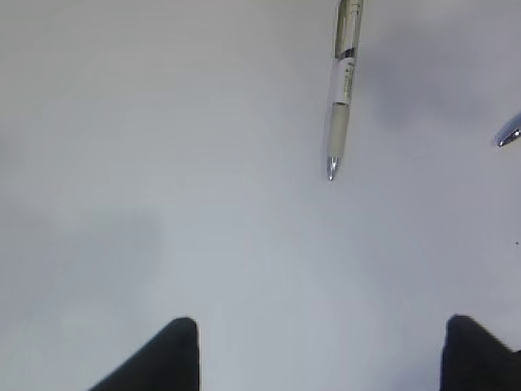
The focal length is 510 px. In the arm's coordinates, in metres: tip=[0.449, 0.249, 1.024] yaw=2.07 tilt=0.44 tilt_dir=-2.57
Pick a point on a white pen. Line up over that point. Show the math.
White pen: at (350, 9)
Spot straight below the gripper: (327, 286)
Gap right in the image ≈ 0.015 m
Gap up in the image ≈ 0.196 m
Image right, in the arm's axes = (cos(yaw), sin(yaw)) = (cos(2.07), sin(2.07)) = (-0.479, 0.878)
Image up, in the arm's axes = (-sin(yaw), cos(yaw)) = (-0.878, -0.479)
Move = gap right × image right + gap up × image up = 0.015 × (-0.479, 0.878) + 0.196 × (-0.878, -0.479) = (-0.179, -0.081) m
New position = tip + move = (0.449, 0.249) + (-0.179, -0.081) = (0.270, 0.168) m
Length of the move = √((-0.179)² + (-0.081)²) = 0.196 m
Lined up before moving (within 0.02 m)? 0.196 ≥ 0.02, so no
